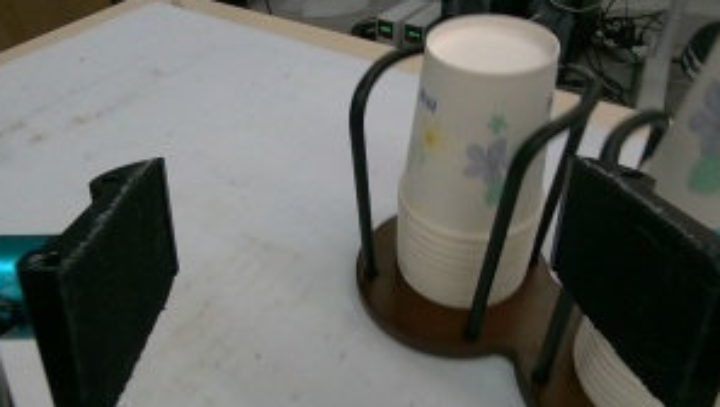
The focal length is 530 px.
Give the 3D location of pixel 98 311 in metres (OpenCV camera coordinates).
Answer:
(-0.038, 0.016, 0.073)

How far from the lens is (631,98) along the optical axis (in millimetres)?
1695

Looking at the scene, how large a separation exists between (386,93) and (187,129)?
6.95 inches

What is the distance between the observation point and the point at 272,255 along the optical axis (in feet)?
1.08

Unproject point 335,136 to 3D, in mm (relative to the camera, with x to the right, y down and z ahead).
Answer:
(-20, -53, 425)

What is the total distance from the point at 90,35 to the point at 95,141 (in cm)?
24.2

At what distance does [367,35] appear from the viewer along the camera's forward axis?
2067 millimetres

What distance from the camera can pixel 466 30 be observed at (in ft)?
0.77

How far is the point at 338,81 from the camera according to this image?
49.4 cm

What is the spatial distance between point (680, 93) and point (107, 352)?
1941 millimetres

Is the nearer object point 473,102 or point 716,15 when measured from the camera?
point 473,102

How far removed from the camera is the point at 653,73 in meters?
1.67

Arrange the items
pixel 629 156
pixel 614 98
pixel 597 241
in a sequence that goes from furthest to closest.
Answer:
pixel 614 98
pixel 629 156
pixel 597 241

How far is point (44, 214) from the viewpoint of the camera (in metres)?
0.36

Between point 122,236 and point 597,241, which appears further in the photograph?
point 597,241

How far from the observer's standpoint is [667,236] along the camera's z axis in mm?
85

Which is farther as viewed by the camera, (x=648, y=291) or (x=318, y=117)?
(x=318, y=117)

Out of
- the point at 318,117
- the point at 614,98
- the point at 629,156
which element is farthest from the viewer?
the point at 614,98

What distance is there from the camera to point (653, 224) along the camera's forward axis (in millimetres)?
89

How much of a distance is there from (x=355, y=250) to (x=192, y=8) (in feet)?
1.71

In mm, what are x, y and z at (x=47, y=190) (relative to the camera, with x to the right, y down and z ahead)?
(-238, -10, 384)

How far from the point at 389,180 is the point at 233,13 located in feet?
1.38

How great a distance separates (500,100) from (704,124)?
0.224 ft
